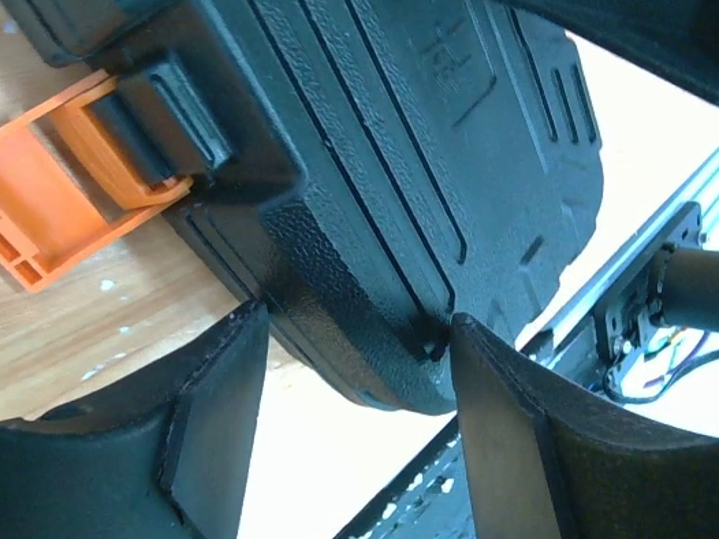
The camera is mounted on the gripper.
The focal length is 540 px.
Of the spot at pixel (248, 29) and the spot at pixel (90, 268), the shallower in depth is the spot at pixel (248, 29).
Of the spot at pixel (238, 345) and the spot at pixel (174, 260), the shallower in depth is the spot at pixel (238, 345).
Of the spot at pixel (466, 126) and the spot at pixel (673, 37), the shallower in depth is the spot at pixel (673, 37).
